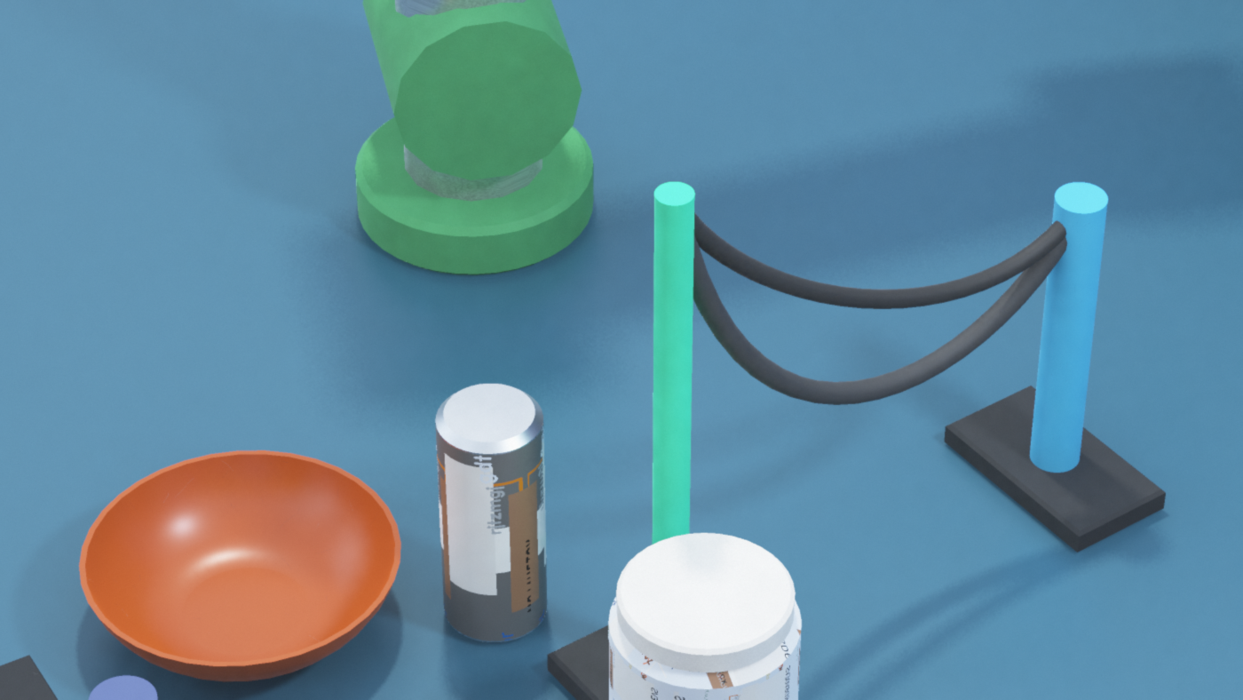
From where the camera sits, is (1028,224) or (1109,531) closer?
(1109,531)

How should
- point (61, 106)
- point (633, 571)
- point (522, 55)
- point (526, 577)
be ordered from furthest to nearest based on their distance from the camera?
point (61, 106) → point (522, 55) → point (526, 577) → point (633, 571)

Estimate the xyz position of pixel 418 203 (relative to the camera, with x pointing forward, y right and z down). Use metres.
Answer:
(1.973, -0.117, -0.085)

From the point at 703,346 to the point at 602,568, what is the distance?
0.194 metres

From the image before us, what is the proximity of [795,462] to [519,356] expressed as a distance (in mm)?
177

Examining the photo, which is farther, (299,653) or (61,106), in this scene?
(61,106)

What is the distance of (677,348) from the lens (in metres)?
1.583

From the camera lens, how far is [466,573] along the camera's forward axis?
5.599ft

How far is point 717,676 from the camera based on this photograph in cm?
155.2

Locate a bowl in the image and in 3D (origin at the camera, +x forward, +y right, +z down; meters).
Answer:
[241, 564], at (1.778, -0.198, 0.112)

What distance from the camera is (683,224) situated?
5.048 feet

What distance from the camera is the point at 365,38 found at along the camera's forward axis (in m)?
2.170

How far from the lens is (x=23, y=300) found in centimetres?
195.9

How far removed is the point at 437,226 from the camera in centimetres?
195.8

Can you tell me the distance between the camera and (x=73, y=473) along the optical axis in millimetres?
1841

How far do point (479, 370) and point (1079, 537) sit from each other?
35.4 cm

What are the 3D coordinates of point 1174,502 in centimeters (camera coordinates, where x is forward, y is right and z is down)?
(182.2, 29.5, 8.1)

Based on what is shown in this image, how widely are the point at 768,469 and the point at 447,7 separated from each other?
31.4cm
